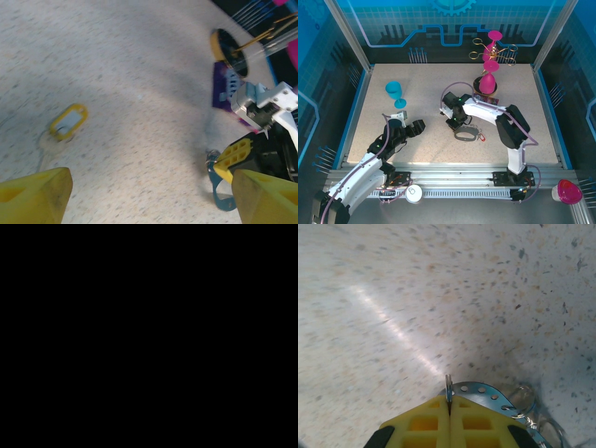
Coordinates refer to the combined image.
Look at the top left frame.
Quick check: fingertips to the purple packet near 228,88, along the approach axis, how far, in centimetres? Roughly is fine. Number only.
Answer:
32
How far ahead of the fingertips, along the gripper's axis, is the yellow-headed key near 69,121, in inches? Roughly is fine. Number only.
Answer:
4
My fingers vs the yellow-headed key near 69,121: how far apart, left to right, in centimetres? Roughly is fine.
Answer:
left: 9
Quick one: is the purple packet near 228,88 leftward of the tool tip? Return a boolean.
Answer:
false
